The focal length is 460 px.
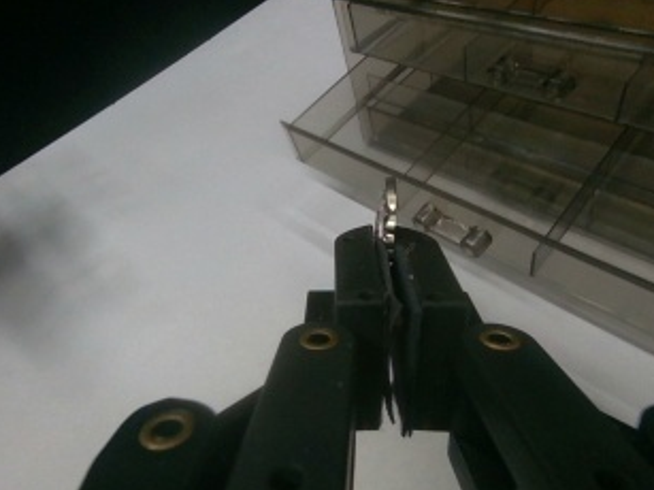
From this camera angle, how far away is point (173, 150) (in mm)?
385

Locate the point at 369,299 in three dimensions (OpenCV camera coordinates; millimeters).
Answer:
(7, 9, 81)

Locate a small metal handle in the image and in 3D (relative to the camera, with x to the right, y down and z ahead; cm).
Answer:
(454, 229), at (5.7, -0.7, 20.3)

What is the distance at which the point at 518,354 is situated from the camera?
0.068 meters

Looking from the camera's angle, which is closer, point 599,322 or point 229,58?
point 599,322

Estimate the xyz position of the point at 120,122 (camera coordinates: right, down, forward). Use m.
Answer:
(-0.196, -0.116, 0.440)

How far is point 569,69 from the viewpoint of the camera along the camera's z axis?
0.602 feet

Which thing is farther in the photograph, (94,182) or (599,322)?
(94,182)

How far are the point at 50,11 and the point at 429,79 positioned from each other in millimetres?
402

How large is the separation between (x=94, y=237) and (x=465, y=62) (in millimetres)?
277

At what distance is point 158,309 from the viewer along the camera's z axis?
0.918 feet

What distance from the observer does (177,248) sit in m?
0.309

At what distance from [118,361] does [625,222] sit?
0.278m

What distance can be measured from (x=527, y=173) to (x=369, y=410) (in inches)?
7.80

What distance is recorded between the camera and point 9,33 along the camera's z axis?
0.427 m

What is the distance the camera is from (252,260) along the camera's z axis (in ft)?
0.936

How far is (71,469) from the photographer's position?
230mm

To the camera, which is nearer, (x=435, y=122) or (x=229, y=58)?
(x=435, y=122)
